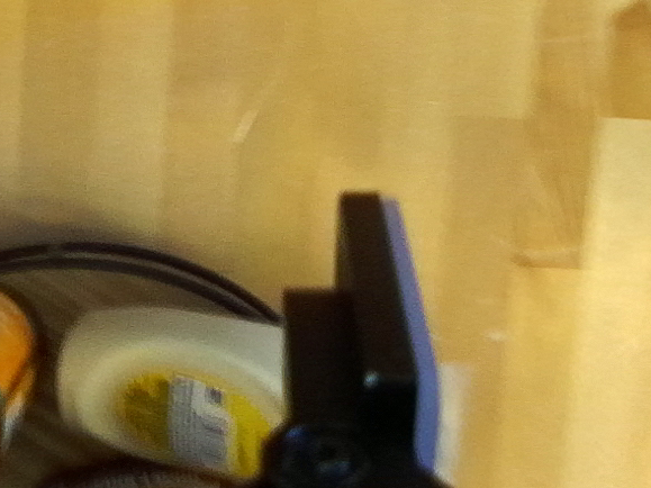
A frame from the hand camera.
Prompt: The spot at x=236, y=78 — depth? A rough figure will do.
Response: About 450 millimeters.

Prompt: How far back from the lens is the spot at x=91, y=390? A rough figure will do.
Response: About 400 millimeters.

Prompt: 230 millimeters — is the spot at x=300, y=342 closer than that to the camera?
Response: Yep.

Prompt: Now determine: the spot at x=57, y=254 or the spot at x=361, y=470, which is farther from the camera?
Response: The spot at x=57, y=254.

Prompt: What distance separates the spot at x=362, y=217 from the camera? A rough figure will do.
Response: About 137 millimeters.

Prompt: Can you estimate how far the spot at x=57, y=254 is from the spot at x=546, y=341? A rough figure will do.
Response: About 196 millimeters.

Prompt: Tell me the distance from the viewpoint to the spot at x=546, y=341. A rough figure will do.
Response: About 483 millimeters.

